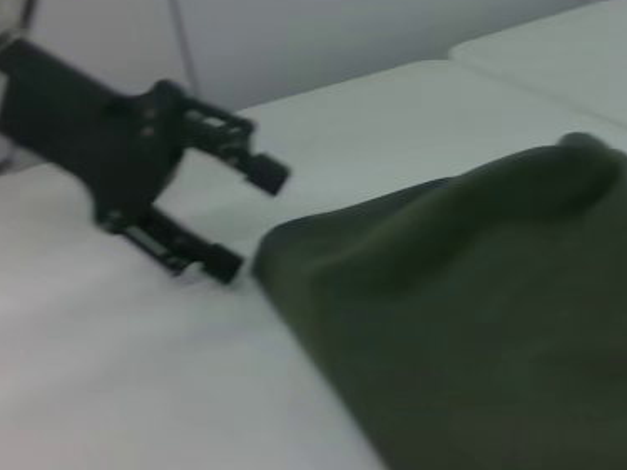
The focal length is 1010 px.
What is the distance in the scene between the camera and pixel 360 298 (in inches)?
19.36

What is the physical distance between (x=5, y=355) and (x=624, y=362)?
30.6 cm

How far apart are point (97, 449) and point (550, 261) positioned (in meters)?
0.229

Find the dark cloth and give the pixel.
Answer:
(612, 373)

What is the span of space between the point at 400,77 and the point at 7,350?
41.9cm

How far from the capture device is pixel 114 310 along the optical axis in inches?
21.86

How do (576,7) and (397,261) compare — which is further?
(576,7)

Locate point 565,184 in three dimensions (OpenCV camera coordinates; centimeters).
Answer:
(14.1, -2.8, 55.4)

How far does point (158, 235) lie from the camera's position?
54.8cm

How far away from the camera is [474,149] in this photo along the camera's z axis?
0.665m

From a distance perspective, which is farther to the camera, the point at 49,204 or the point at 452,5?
the point at 452,5

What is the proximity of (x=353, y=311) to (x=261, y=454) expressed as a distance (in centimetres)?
9.2

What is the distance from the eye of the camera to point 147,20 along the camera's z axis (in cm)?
83.0

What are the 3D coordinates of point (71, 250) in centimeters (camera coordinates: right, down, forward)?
(-14.7, 0.9, 63.7)

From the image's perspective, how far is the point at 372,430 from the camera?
0.403m

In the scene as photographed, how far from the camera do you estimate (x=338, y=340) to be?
46.3cm

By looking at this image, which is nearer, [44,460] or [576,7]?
[44,460]

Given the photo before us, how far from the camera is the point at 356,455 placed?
1.326 ft
